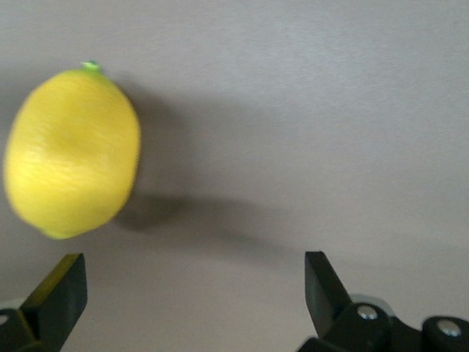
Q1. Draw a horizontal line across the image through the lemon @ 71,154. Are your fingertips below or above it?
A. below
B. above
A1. A. below

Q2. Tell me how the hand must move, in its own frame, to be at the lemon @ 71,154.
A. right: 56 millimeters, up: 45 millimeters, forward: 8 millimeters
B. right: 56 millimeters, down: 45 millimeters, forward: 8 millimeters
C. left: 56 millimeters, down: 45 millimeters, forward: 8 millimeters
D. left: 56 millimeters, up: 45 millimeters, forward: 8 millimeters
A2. D. left: 56 millimeters, up: 45 millimeters, forward: 8 millimeters

